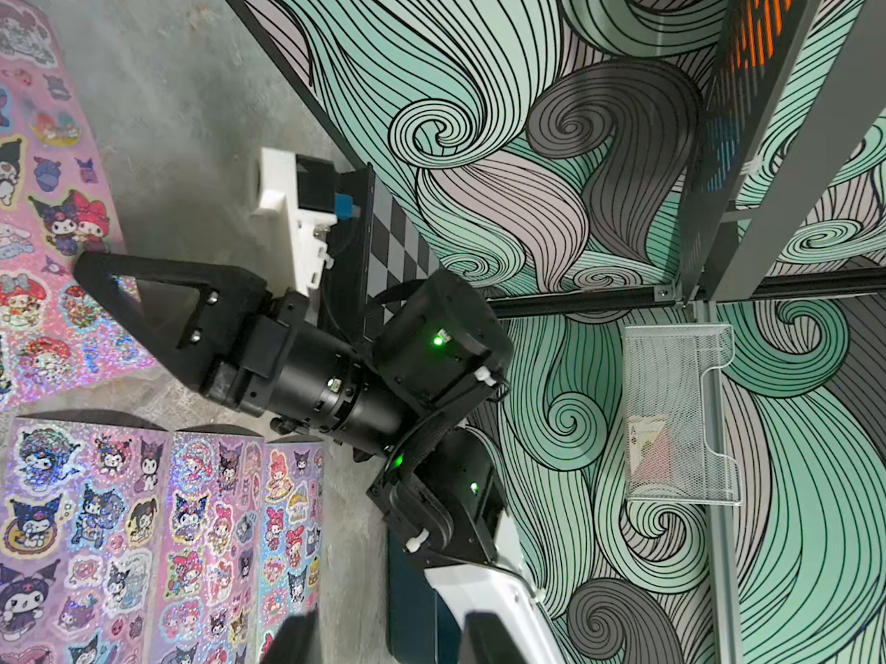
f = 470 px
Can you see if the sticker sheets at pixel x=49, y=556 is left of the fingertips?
yes
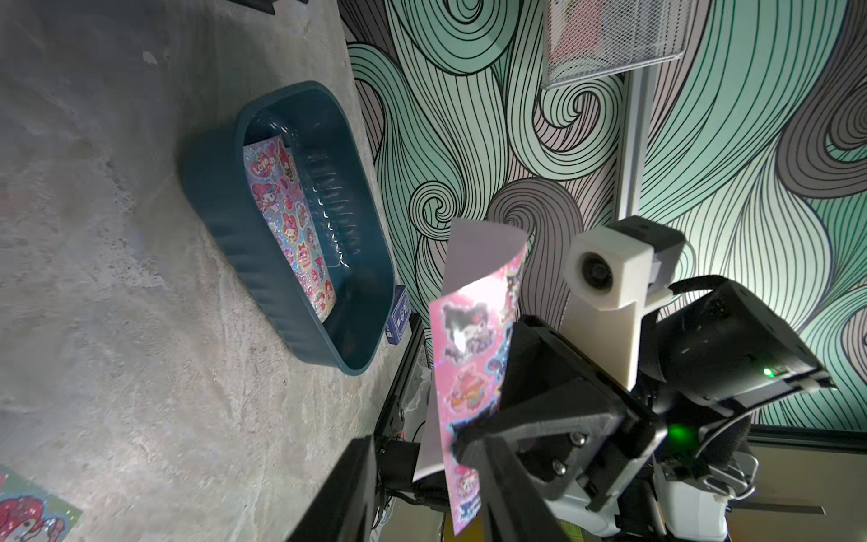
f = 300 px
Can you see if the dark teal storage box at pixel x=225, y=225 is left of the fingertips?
yes
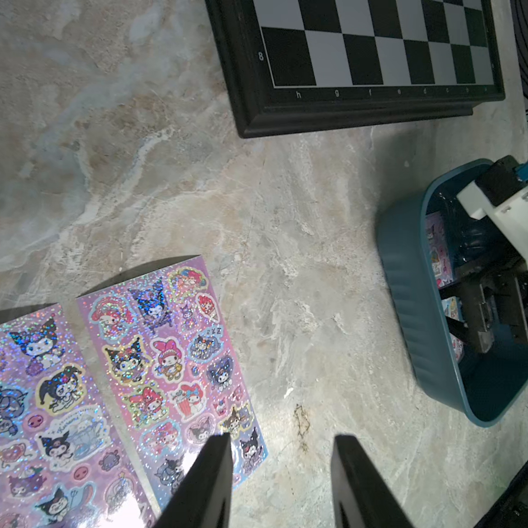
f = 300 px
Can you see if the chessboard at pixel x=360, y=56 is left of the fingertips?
no
